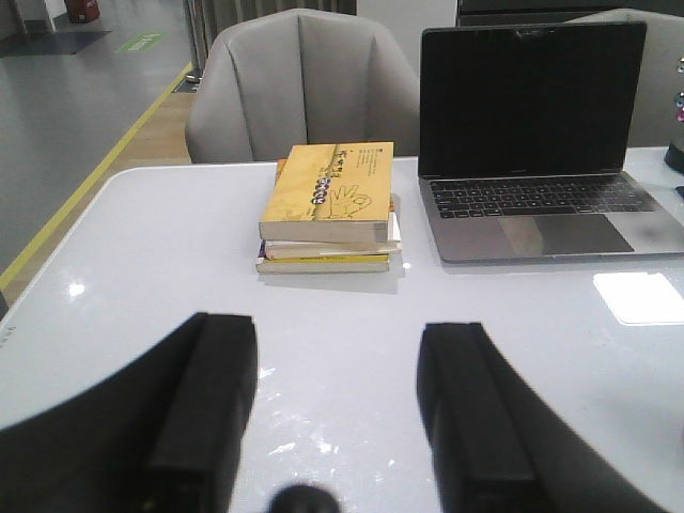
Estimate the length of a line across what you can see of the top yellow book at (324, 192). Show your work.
True size ≈ 14.4 cm
Edges: (273, 192), (389, 192)
Size in pixels = 389 − 273 = 116 px
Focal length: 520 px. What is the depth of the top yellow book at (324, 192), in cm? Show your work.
Depth = focal length × true size ÷ size in pixels = 520 × 14.4 ÷ 116 = 64.6 cm
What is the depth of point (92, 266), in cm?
63.5
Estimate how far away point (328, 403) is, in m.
0.45
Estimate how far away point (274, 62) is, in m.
1.06
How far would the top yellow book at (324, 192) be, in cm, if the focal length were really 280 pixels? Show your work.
Depth = focal length × true size ÷ size in pixels = 280 × 14.4 ÷ 116 = 34.8 cm
